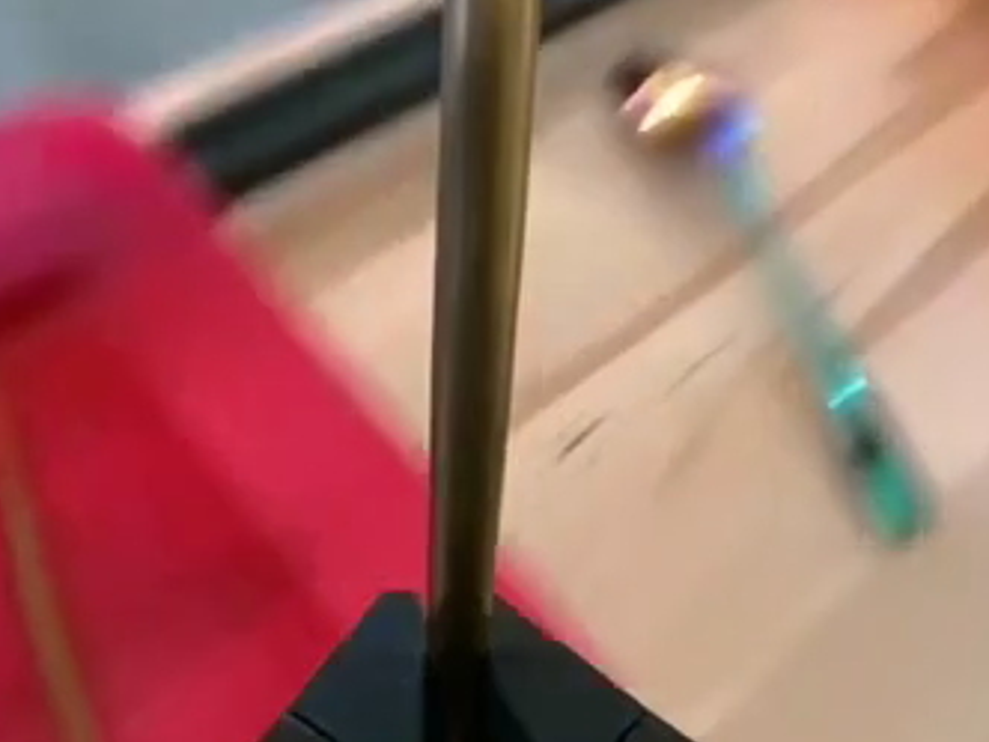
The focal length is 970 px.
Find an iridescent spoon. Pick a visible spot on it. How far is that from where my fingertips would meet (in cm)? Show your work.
Where the fingertips would meet: pixel (447, 638), depth ≈ 11.0 cm
Iridescent spoon: pixel (686, 108), depth ≈ 30.5 cm
Ahead = object depth - fingertip depth = 30.5 - 11.0 = 19.5 cm
Right of the fingertips ≈ 9.4 cm
Down from the fingertips ≈ -13.4 cm
Straight-line distance = √(ahead² + right² + down²) = √(19.5² + 9.4² + (-13.4)²) = 25.5 cm
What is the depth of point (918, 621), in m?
0.259
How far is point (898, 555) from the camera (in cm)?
26.6
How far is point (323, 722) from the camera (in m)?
0.073
